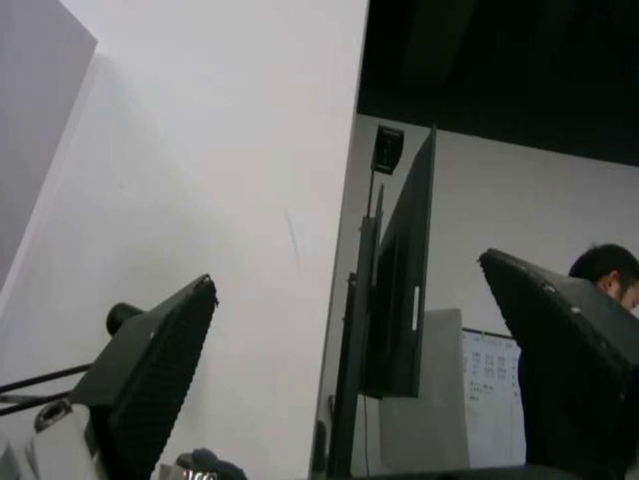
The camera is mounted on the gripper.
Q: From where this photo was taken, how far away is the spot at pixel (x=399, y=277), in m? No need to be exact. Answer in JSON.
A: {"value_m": 0.87}
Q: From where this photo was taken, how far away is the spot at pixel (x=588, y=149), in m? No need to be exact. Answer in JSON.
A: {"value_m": 2.97}
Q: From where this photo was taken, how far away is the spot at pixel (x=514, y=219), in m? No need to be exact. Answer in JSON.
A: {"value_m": 2.79}
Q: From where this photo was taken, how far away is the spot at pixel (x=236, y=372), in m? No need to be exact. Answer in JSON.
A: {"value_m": 0.79}
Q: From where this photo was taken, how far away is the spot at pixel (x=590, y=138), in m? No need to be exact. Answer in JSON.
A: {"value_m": 2.95}
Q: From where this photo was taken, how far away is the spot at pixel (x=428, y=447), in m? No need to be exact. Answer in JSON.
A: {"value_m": 1.53}
